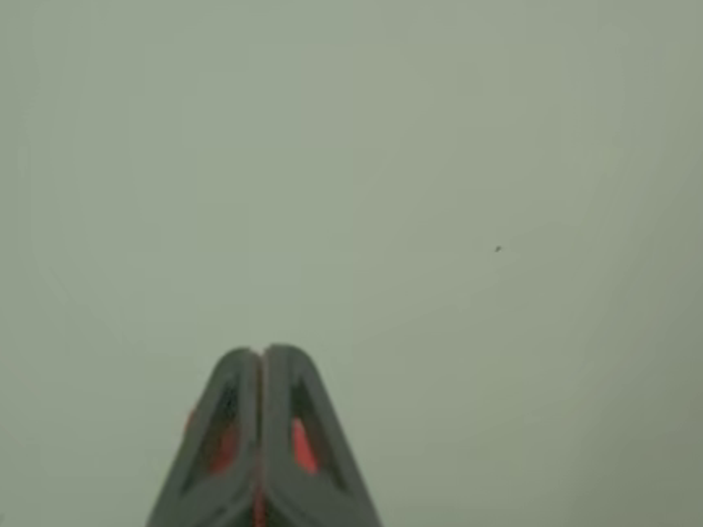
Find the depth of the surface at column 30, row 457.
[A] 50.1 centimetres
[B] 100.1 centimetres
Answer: A
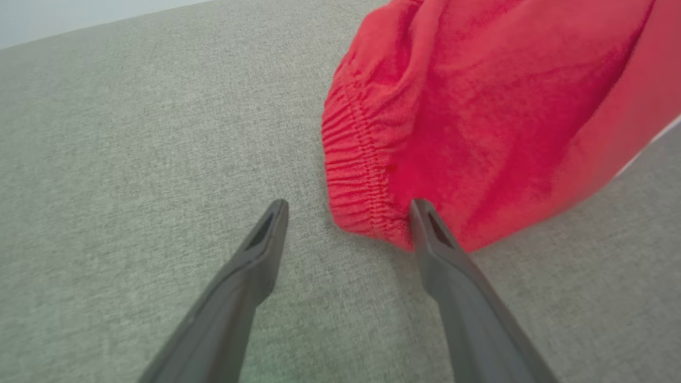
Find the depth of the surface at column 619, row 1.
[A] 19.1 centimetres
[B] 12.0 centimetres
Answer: B
